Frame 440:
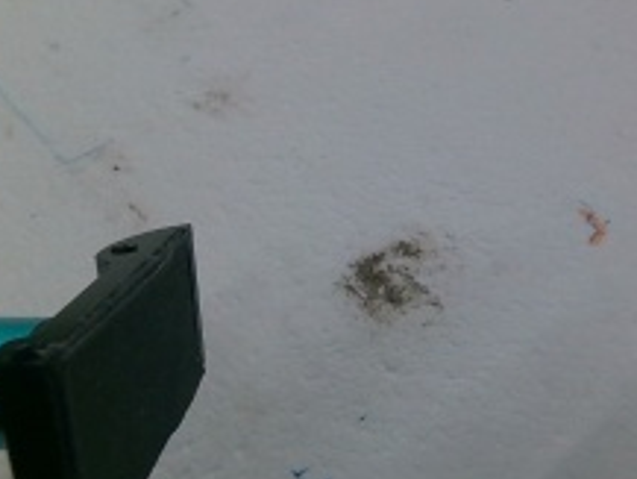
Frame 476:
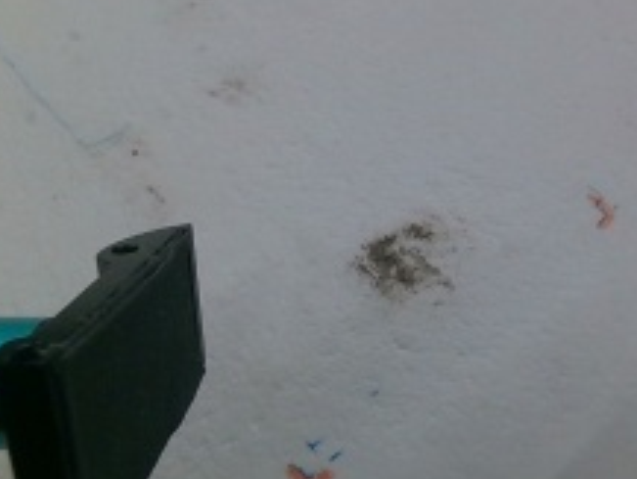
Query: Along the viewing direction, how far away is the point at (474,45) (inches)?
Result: 7.8
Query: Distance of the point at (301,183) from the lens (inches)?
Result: 6.7
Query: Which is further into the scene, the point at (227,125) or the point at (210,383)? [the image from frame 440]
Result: point at (227,125)
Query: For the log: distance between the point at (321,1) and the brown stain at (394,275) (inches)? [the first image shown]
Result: 4.2
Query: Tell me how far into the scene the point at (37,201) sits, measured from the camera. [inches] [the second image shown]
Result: 6.6
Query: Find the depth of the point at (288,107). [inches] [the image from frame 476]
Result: 7.3
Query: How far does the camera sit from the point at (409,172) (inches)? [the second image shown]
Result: 6.7
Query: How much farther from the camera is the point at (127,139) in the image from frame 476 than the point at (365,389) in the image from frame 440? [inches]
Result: 1.6
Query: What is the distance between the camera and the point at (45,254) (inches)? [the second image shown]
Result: 6.3
